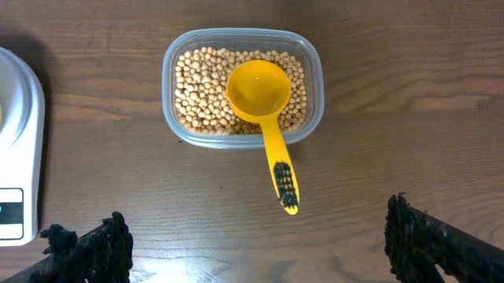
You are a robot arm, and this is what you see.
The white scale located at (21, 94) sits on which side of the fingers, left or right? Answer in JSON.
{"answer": "left"}
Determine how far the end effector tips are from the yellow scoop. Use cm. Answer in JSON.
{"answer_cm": 19.6}
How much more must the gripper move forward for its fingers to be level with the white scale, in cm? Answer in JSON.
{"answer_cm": 18.8}
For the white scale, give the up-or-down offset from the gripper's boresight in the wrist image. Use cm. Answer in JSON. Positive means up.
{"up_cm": 0.4}
